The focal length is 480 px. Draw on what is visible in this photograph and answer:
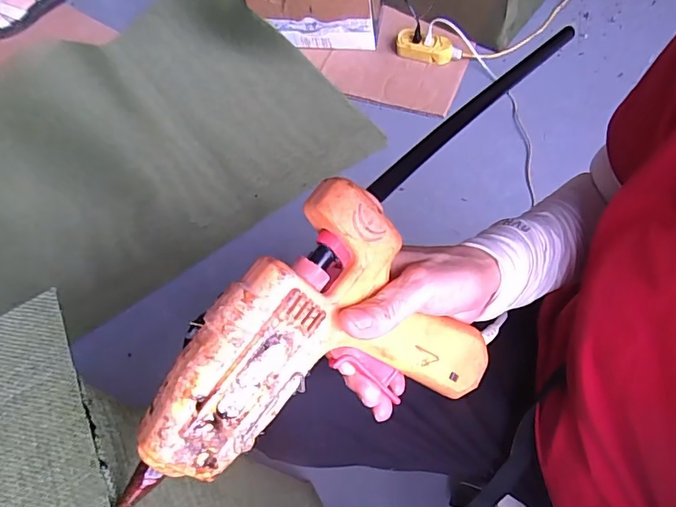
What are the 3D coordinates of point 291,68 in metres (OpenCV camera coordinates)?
(-0.093, -0.409, 1.178)

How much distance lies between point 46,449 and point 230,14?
1.167 meters

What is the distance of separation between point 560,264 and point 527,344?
0.569 ft

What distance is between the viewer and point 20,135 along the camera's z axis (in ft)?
3.827

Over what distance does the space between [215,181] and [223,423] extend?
906 mm

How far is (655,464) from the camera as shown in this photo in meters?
0.237

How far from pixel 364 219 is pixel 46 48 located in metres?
1.291

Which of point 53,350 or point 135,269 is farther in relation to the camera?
point 135,269

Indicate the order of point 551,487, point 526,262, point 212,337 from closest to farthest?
1. point 212,337
2. point 526,262
3. point 551,487

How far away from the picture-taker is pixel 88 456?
0.229 meters

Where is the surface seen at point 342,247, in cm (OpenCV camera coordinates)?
(0.4, -0.2, 25.1)

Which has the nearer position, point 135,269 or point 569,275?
point 569,275

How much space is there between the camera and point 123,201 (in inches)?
41.44

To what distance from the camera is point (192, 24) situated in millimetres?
1244

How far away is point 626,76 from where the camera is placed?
41.73 inches

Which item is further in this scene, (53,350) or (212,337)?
(53,350)

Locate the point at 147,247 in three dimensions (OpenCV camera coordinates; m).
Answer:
(-0.361, -0.003, 1.014)

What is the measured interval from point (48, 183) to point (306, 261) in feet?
3.361

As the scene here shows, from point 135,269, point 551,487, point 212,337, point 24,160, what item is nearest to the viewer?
point 212,337

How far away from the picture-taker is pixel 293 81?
115.3cm

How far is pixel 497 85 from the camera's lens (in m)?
0.331

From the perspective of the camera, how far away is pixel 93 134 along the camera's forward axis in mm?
1130

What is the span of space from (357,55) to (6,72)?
2.579 ft
